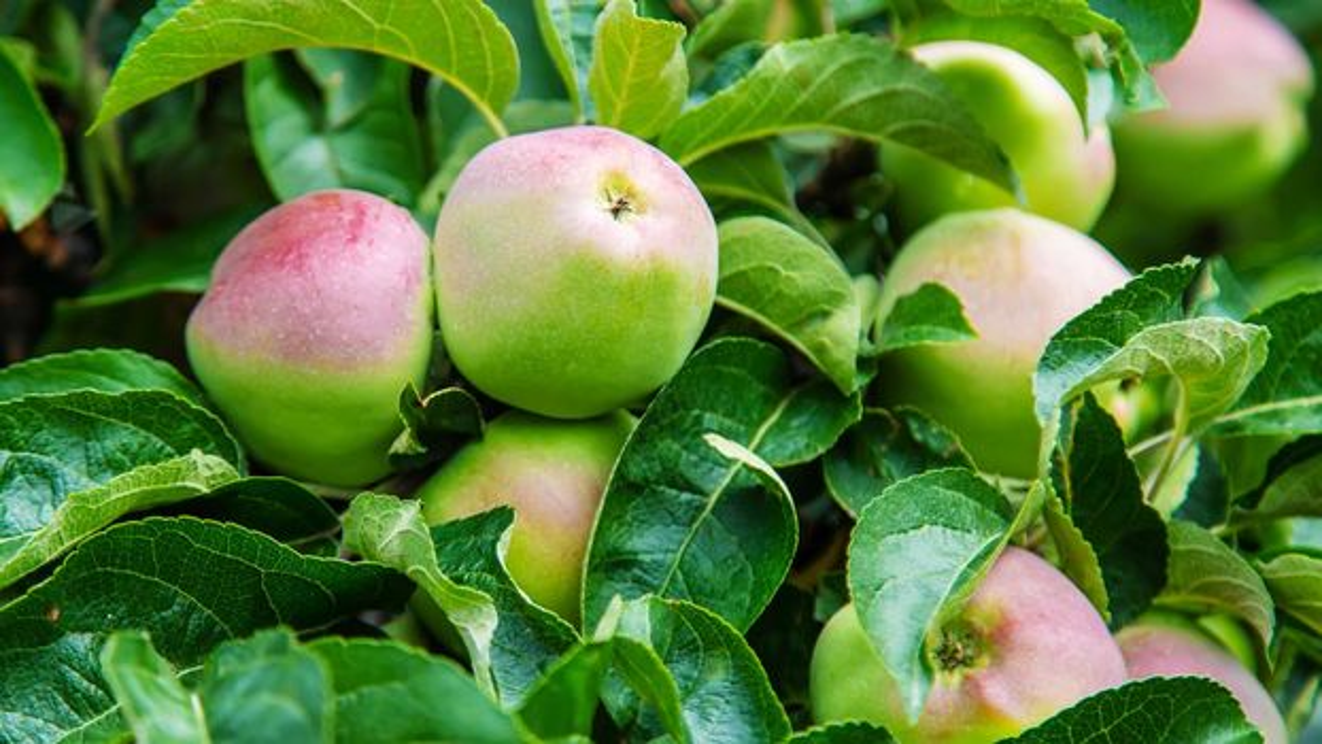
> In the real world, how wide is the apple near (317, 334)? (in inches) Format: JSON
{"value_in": 2.8}
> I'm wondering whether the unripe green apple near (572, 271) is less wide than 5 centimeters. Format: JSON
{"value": false}
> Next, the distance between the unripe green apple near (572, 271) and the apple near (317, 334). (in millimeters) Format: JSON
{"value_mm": 65}
